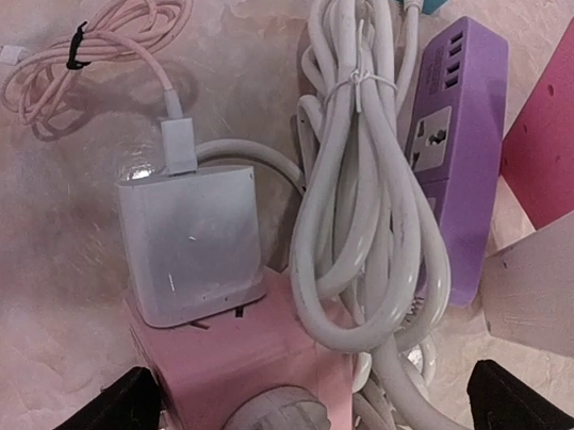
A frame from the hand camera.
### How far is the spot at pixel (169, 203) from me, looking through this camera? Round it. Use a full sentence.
The depth of the spot at pixel (169, 203) is 10 cm.

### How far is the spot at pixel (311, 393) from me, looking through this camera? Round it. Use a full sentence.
The depth of the spot at pixel (311, 393) is 11 cm.

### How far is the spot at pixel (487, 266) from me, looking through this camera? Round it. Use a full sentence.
The depth of the spot at pixel (487, 266) is 19 cm.

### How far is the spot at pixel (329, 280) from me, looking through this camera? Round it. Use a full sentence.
The depth of the spot at pixel (329, 280) is 11 cm.

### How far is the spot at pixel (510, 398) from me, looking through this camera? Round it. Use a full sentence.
The depth of the spot at pixel (510, 398) is 7 cm.

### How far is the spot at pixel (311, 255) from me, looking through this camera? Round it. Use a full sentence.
The depth of the spot at pixel (311, 255) is 11 cm.

